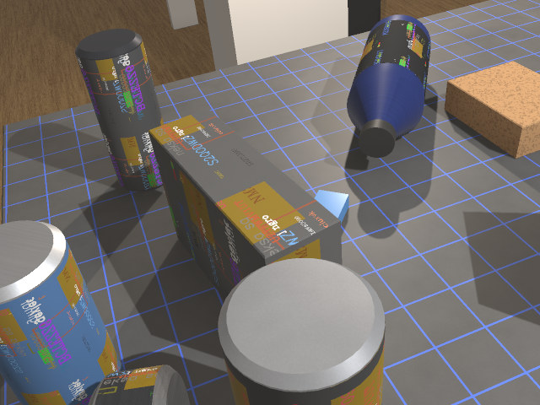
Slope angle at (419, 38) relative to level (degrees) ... 44
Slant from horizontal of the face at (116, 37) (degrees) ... 0
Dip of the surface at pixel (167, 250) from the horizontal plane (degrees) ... 0
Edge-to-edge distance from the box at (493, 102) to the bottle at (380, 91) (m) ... 0.019
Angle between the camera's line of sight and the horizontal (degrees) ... 38
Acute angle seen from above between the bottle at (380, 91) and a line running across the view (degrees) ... 75
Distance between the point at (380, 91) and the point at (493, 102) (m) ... 0.107
